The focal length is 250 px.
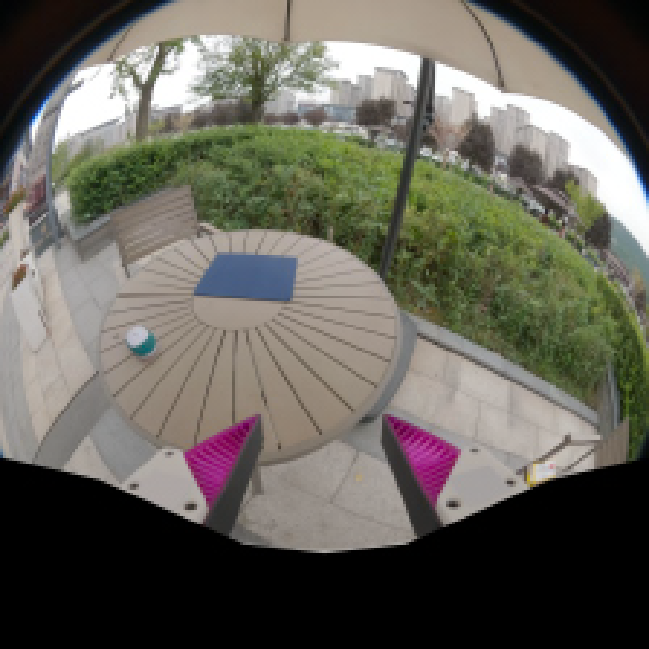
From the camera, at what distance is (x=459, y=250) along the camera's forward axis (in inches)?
57.71

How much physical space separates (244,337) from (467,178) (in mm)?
1539

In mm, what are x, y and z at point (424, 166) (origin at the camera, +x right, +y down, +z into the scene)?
(631, -994, 1288)

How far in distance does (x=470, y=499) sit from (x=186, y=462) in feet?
0.38

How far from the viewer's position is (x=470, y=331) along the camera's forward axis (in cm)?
166.6

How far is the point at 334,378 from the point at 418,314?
151.2 centimetres

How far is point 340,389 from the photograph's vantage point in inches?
17.52

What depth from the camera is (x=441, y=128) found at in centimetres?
105.1

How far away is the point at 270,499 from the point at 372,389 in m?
0.81

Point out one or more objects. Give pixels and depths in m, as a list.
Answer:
- chair (160, 218): 0.980 m
- parasol pole (404, 181): 0.879 m
- round wooden slatted table (276, 363): 0.470 m
- dark blue square mouse mat (247, 279): 0.637 m

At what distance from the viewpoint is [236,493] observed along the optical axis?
0.286ft

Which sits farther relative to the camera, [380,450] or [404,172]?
[380,450]

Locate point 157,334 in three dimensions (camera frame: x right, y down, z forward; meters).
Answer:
(-0.367, 0.025, 0.469)

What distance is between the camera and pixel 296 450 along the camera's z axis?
36.0cm

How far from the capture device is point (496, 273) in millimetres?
1397

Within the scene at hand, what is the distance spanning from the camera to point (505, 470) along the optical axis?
7.0cm

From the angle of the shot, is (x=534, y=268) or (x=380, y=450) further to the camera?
(x=534, y=268)

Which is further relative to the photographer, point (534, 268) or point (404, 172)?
point (534, 268)
